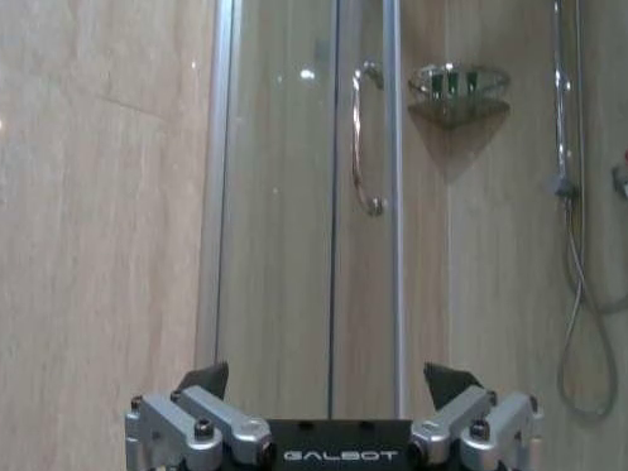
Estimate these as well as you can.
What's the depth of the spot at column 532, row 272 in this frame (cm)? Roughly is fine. 112 centimetres, roughly.
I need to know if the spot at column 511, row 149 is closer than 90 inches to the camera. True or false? true
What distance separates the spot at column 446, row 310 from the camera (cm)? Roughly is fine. It's 128 centimetres away.
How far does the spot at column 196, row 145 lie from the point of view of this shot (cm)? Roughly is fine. I'd say 82 centimetres.
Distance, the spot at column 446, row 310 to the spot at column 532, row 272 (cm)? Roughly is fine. Around 26 centimetres, point to point.
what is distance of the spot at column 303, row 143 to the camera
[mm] Somewhere near 649 millimetres.
